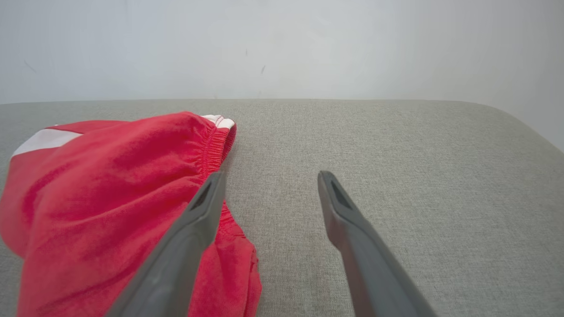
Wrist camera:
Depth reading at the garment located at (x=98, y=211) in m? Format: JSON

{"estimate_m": 0.138}

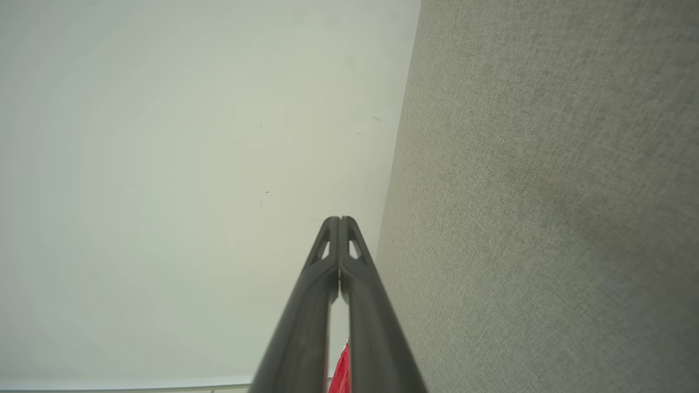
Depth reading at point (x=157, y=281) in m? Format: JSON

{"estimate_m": 0.752}

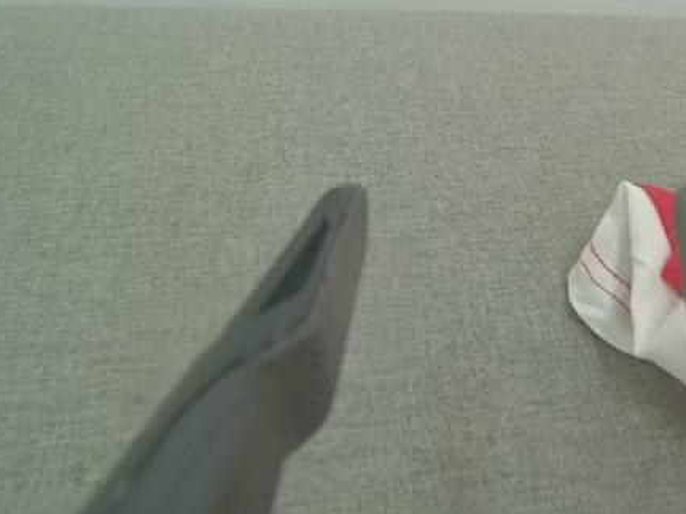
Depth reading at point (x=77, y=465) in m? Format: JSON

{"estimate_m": 0.189}

